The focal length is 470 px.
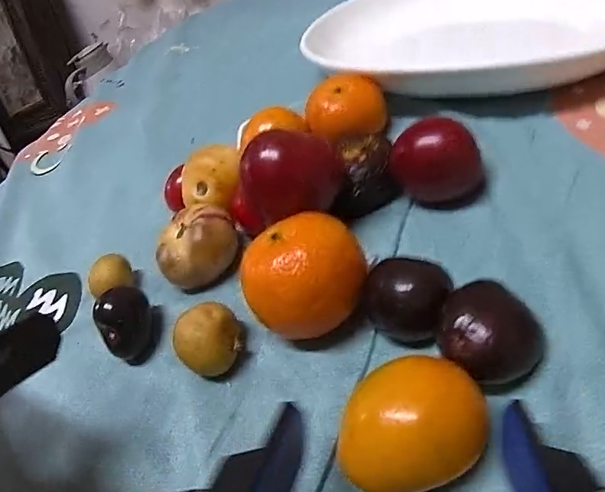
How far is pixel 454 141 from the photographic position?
180mm

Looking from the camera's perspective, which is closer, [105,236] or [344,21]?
[105,236]

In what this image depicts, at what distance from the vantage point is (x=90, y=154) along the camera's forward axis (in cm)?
41.7

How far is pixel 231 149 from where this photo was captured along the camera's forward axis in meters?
0.237

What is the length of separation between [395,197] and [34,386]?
212 millimetres

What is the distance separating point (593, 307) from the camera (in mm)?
133

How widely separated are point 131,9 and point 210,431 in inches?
59.01

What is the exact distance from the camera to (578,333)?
13.0cm

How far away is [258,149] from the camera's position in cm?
18.5

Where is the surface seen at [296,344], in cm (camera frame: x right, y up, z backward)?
(-0.3, -3.7, -17.5)

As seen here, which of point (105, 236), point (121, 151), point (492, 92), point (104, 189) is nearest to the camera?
point (492, 92)

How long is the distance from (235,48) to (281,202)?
37.1cm

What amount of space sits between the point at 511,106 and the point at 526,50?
0.077m

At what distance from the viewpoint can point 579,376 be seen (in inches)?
4.71

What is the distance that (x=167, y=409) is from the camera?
17.5 centimetres

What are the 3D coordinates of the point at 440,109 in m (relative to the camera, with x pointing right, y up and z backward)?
(0.075, 0.079, -0.251)

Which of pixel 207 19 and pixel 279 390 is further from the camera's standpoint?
pixel 207 19
